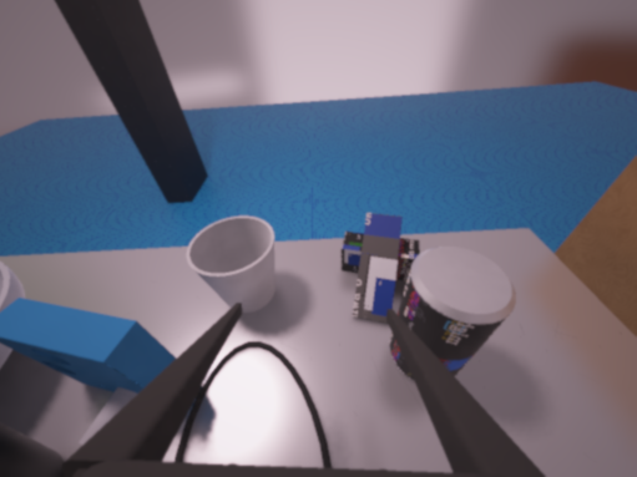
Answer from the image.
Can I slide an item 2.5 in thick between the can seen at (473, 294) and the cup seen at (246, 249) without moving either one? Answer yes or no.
Yes
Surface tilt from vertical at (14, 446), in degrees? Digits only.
8
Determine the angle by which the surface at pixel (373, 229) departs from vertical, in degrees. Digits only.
56
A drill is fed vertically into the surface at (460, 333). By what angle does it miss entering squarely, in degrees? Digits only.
90
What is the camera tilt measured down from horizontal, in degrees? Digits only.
43
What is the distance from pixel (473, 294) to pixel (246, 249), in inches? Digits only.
9.8
